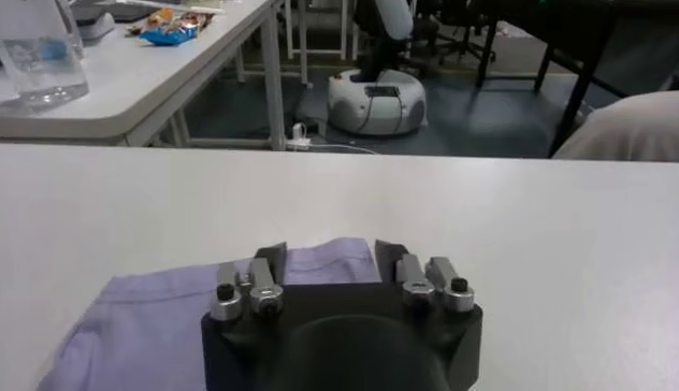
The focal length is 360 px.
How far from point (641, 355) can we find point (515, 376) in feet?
0.224

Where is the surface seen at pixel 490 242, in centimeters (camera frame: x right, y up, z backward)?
(10.1, -3.1, -23.6)

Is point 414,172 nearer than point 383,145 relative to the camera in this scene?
Yes

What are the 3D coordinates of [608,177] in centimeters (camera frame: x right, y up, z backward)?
(23.2, 1.5, -30.2)

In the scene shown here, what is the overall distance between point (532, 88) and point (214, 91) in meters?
2.491

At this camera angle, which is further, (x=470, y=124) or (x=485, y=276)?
(x=470, y=124)

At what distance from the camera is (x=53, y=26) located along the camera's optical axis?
0.394m

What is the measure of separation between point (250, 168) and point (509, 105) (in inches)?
105.80

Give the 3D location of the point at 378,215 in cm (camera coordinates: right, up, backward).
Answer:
(2.8, -1.4, -25.8)

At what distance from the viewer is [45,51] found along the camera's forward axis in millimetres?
392

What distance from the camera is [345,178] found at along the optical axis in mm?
295

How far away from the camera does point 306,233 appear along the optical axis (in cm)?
24.1

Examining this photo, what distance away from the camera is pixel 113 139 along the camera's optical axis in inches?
15.92

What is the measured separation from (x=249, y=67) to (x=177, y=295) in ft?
10.330

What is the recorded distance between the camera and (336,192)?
0.279 meters

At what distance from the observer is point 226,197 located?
0.273 m

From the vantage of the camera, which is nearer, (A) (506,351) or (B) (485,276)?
(A) (506,351)

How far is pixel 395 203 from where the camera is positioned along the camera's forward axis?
26.9cm

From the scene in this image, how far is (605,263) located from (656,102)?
99.0 centimetres

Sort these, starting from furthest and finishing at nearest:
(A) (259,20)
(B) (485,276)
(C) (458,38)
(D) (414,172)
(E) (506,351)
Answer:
1. (C) (458,38)
2. (A) (259,20)
3. (D) (414,172)
4. (B) (485,276)
5. (E) (506,351)

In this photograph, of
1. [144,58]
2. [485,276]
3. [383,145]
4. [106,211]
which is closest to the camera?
[485,276]

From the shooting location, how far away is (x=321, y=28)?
169.41 inches
